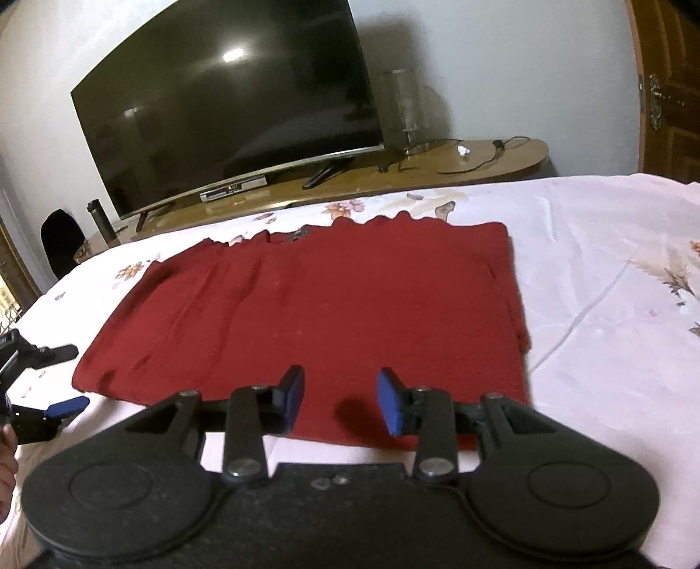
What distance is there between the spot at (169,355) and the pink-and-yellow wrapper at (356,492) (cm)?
no pink-and-yellow wrapper in view
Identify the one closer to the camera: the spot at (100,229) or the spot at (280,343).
spot at (280,343)
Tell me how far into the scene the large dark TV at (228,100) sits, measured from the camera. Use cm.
80.9
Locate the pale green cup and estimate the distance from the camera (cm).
not in this picture
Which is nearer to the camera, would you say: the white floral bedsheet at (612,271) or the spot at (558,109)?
white floral bedsheet at (612,271)
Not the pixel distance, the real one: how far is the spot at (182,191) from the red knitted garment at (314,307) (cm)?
104.2
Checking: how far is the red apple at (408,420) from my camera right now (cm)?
red apple not found
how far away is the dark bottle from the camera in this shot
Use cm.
103.4
